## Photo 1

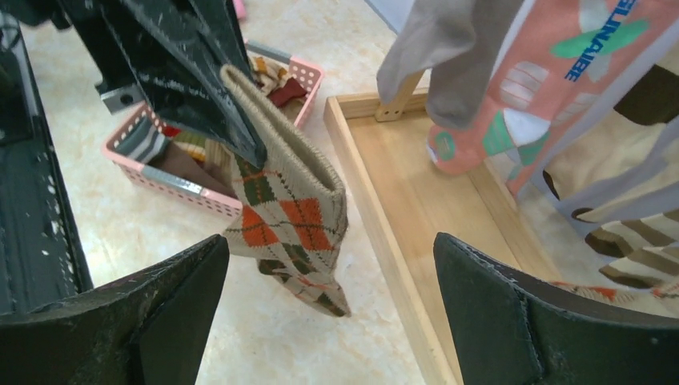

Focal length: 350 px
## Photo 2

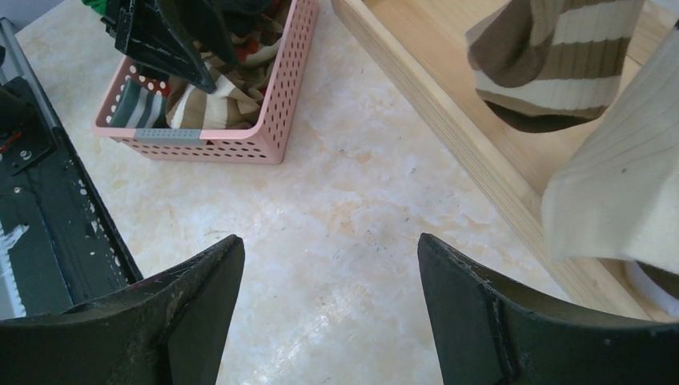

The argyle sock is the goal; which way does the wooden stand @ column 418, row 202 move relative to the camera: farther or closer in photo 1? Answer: closer
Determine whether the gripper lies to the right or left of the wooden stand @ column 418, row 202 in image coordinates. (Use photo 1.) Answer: left
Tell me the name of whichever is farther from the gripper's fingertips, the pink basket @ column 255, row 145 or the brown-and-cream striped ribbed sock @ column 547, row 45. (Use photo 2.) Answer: the pink basket
